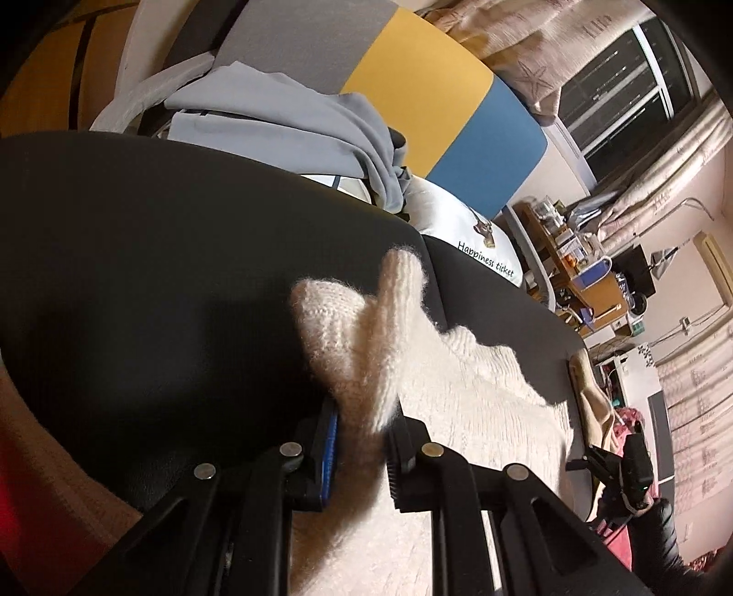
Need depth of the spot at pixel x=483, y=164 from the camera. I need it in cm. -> 78.3
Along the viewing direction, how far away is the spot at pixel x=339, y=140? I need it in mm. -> 489
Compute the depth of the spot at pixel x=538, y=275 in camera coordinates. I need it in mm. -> 795
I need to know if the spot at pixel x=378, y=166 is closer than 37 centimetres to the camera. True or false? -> False.
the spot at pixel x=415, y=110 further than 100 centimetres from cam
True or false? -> False.
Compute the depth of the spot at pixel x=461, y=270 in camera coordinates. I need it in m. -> 0.399
